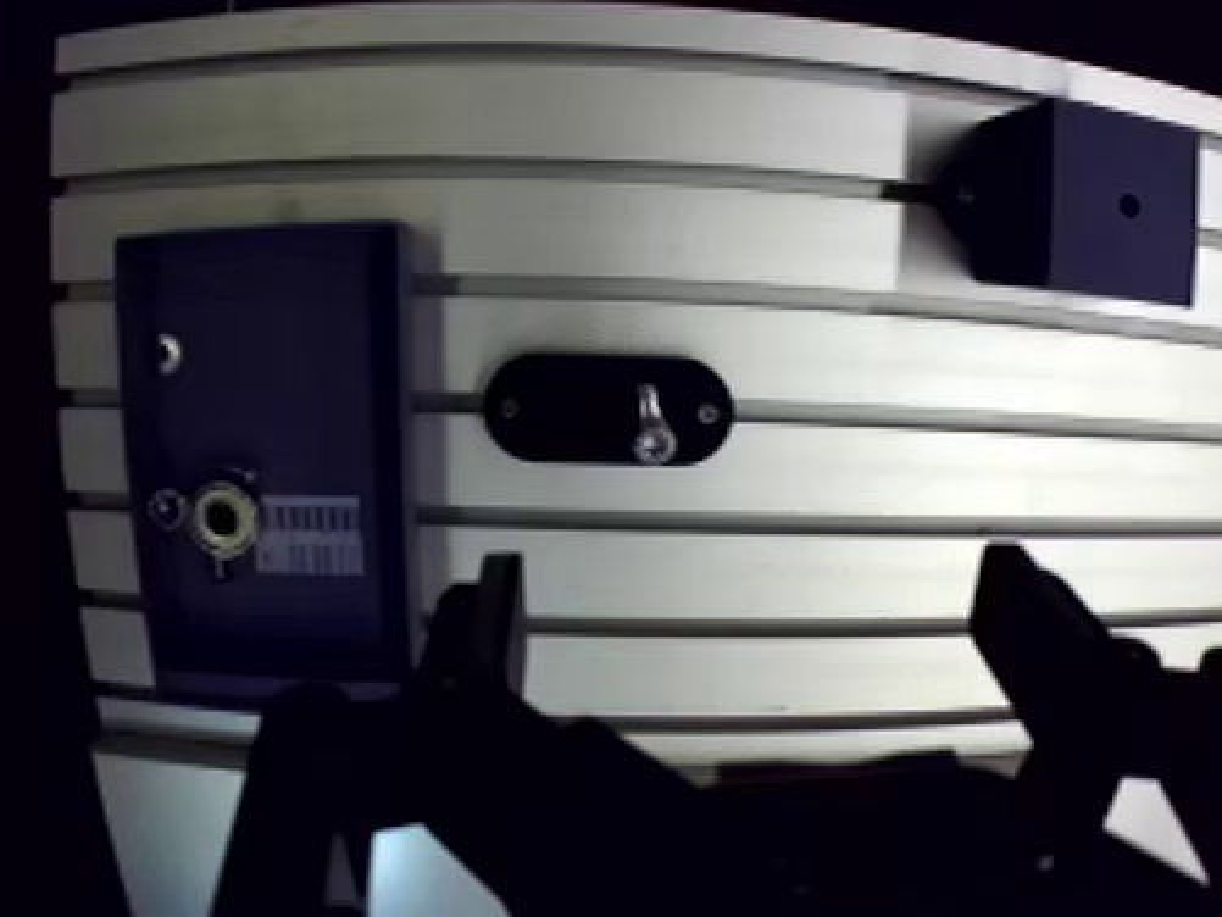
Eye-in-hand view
Along whichever side is longest, how long is the black oval holder?
A: 4.2 in
B: 2.2 in
C: 8.1 in
A
From this photo, how wide is the black oval holder?
A: 0.4 in
B: 0.2 in
C: 1.8 in
D: 0.9 in
C
